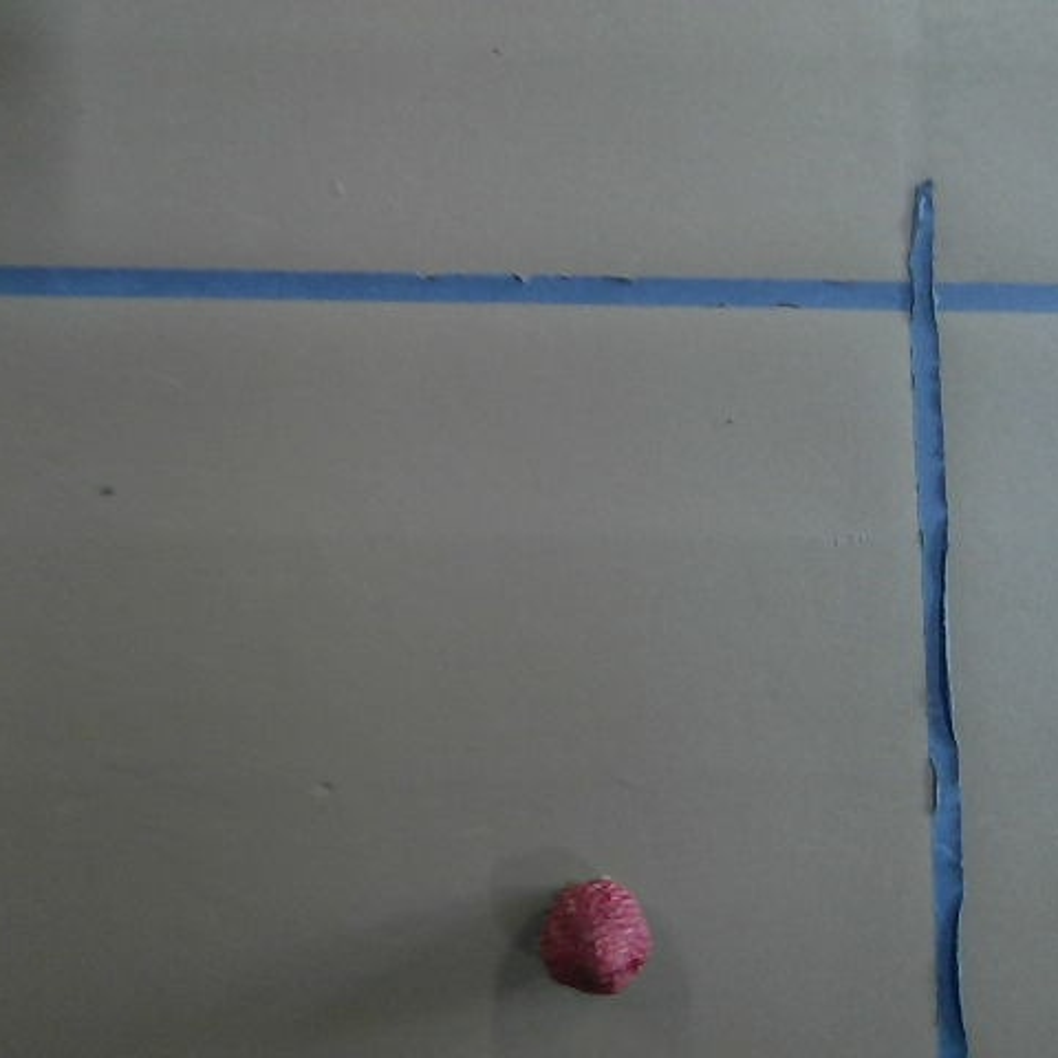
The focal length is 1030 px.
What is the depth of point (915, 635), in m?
0.328
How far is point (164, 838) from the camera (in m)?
0.309
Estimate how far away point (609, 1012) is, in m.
0.311
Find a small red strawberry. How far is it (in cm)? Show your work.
Pixel: (598, 946)
Endpoints: (581, 988), (616, 883)
Apparent size = √((616 − 581)² + (988 − 883)²) = 111 px
Actual size ≈ 3.0 cm
Distance = focal length × actual size ÷ apparent size = 1030 × 3.0 ÷ 111 = 27.8 cm
